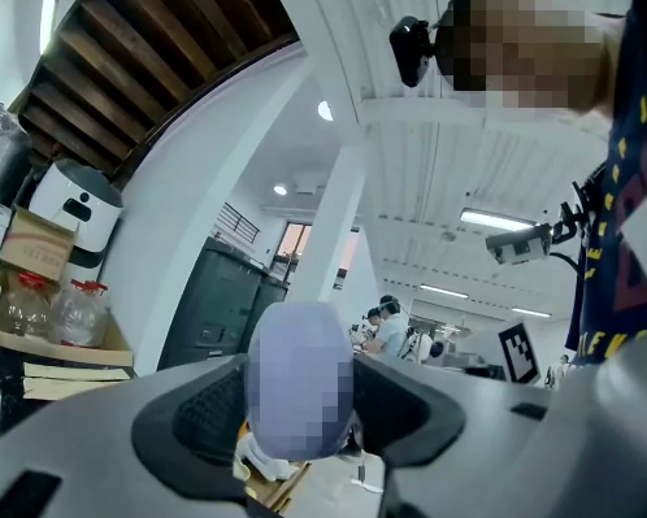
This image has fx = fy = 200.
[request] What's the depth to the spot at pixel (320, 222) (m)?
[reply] 1.48
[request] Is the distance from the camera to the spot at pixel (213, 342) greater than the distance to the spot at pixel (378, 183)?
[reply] No
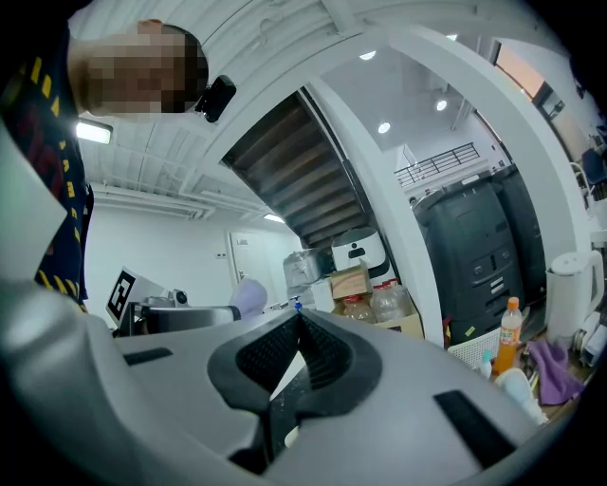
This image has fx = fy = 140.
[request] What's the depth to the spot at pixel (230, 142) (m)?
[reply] 1.34
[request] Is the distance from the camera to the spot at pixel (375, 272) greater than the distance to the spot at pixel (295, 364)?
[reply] Yes
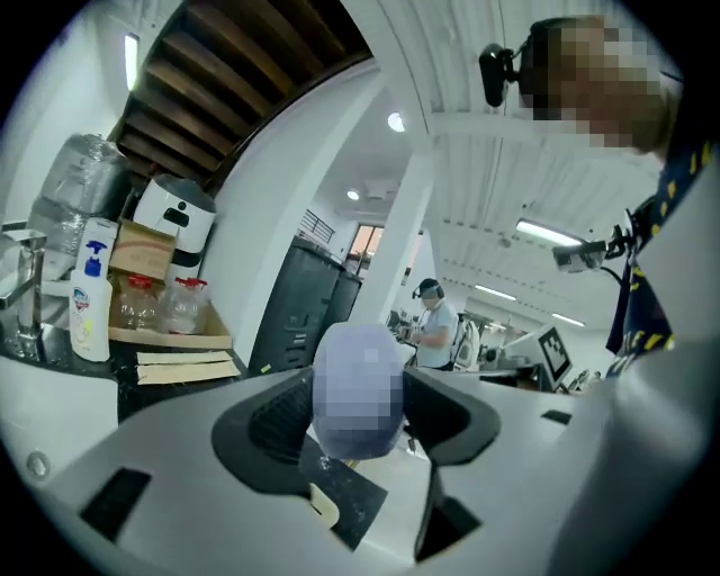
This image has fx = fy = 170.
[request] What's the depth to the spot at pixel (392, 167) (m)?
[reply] 3.65
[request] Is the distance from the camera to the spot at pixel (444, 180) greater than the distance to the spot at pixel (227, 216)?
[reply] Yes
